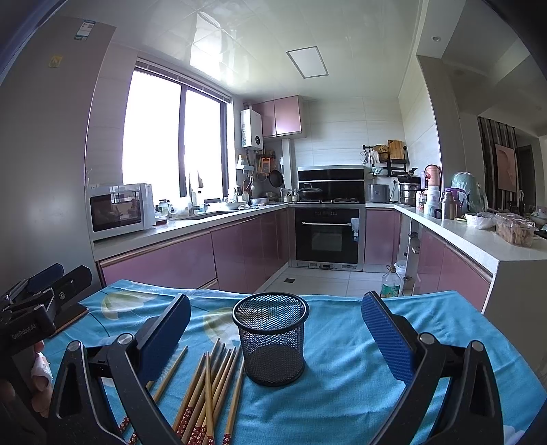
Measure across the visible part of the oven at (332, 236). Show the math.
Real span ≈ 85.1 cm
Opposite edges: (292, 235), (364, 237)
Span in pixels = √((364 − 292)² + (237 − 235)²) = 72 px
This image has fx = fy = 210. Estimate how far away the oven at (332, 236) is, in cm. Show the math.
Depth = focal length × real span ÷ span in pixels = 210 × 85.1 ÷ 72 = 248.2 cm
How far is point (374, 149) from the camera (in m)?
2.359
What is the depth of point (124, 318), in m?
0.335
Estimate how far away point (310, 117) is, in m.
2.629
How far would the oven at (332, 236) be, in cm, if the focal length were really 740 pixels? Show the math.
Depth = focal length × real span ÷ span in pixels = 740 × 85.1 ÷ 72 = 874.6 cm
